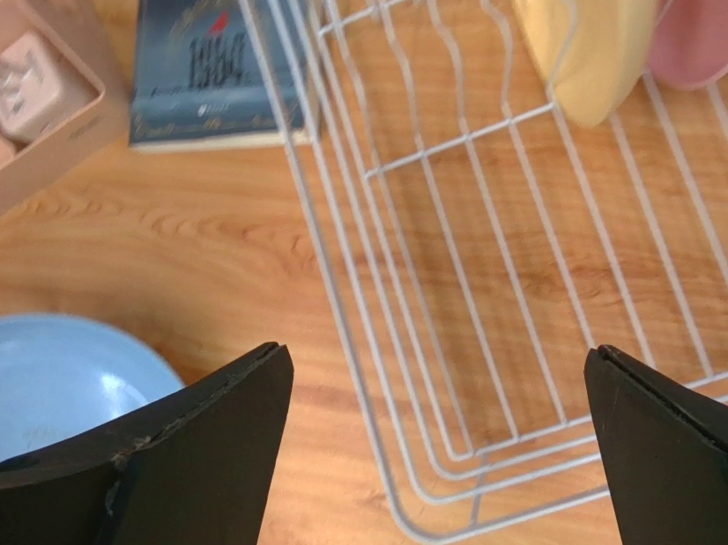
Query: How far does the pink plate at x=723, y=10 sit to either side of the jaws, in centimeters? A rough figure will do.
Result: Right: 15 cm.
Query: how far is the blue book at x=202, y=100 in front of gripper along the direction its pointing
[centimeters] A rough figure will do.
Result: About 29 cm.
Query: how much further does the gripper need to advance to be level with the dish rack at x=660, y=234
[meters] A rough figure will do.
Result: About 0.18 m.
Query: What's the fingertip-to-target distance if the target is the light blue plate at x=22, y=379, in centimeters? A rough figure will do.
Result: About 35 cm.
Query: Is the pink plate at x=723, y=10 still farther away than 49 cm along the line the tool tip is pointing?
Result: Nope.
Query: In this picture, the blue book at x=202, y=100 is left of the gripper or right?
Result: Left.
